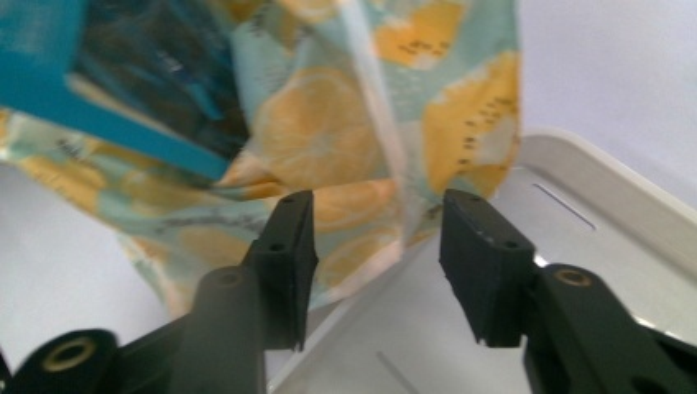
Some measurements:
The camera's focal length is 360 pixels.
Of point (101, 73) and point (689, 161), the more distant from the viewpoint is point (689, 161).
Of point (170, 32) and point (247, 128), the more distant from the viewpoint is point (247, 128).
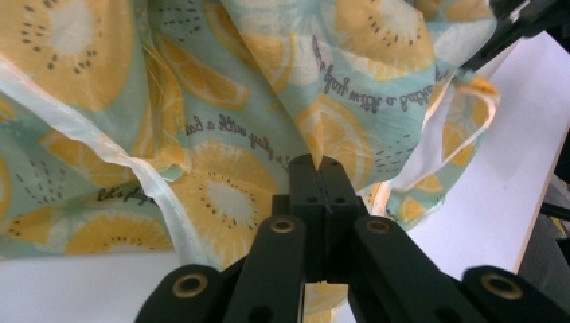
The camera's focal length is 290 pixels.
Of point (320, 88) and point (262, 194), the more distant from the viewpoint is point (262, 194).
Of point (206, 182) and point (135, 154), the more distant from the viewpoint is point (206, 182).
